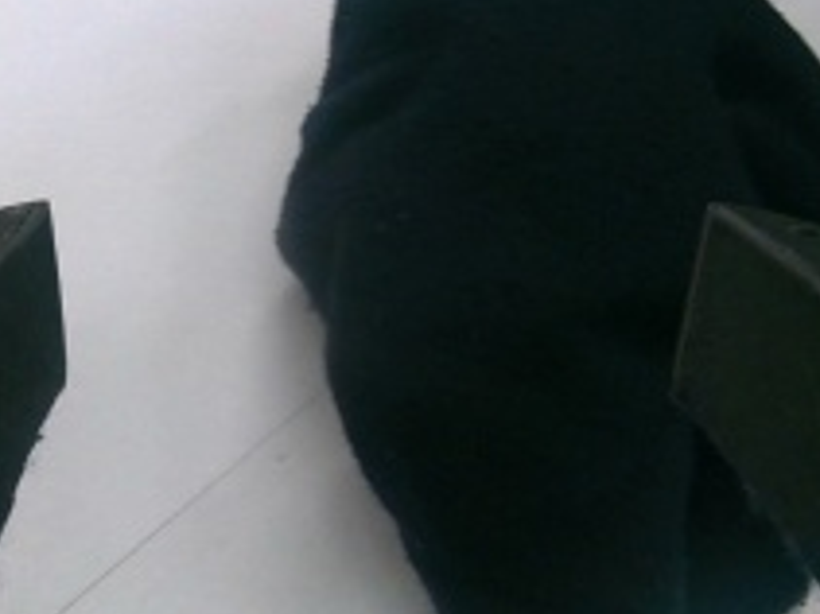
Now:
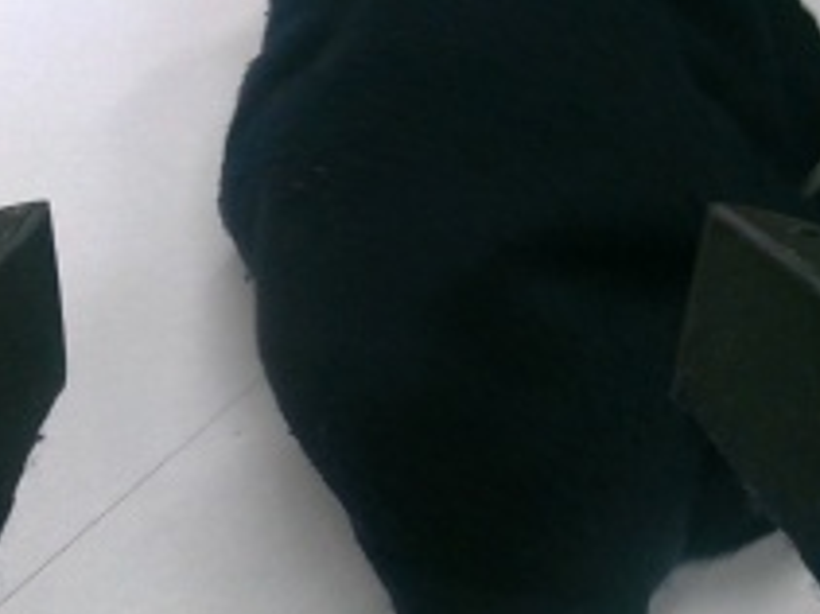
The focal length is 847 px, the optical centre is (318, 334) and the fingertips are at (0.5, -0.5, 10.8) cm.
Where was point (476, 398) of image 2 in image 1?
[516, 427]
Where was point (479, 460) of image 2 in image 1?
[518, 485]
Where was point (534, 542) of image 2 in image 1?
[566, 562]
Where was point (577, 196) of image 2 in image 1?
[612, 244]
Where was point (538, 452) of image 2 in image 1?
[572, 479]
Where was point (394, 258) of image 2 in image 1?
[447, 297]
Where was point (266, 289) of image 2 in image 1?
[337, 320]
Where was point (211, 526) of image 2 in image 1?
[259, 544]
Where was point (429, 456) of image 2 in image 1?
[471, 480]
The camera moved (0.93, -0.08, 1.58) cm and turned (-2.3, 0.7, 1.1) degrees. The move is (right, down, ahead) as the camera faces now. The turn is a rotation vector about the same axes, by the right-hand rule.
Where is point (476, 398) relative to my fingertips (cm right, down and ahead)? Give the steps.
Same point in image 1: (516, 427)
Lens distortion: small
Without the rotation = (516, 427) rotated by (2.3, -0.7, -1.1) degrees = (506, 389)
Shift in x = 506 - 476 = 30 px
Pixels from centre = 506 - 318 = 188 px
Depth = (focal length · move right - pixels from centre · move ahead) / shift = (847 · 0.93 - 188 · 1.58) / 30 = (787.71 - 297.04) / 30 = 490.67 / 30 = 16.4 cm
Right of the camera = (x - centre x) · depth / focal length = (476 - 318) · 16.4 / 847 = 3.1 cm
Down from the camera = (y - centre y) · depth / focal length = (398 - 334) · 16.4 / 847 = 1.2 cm
Offset = (right, down, depth) - fingertips = (3.1, 1.2, 16.4) - (0.5, -0.5, 10.8) = (2.6, 1.7, 5.6) cm
Between the fingers? no
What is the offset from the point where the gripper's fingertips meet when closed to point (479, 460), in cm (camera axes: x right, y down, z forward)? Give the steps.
Same point in image 1: (518, 485)
Lens distortion: small
Without the rotation = (518, 485) rotated by (2.3, -0.7, -1.1) degrees = (508, 446)
Shift in x = 508 - 479 = 29 px
Pixels from centre = 508 - 318 = 190 px
Depth = (focal length · move right - pixels from centre · move ahead) / shift = (847 · 0.93 - 190 · 1.58) / 29 = (787.71 - 300.2) / 29 = 487.51 / 29 = 16.8 cm
Right of the camera = (x - centre x) · depth / focal length = (479 - 318) · 16.8 / 847 = 3.2 cm
Down from the camera = (y - centre y) · depth / focal length = (460 - 334) · 16.8 / 847 = 2.5 cm
Offset = (right, down, depth) - fingertips = (3.2, 2.5, 16.8) - (0.5, -0.5, 10.8) = (2.7, 3.0, 6.0) cm
Between the fingers? no
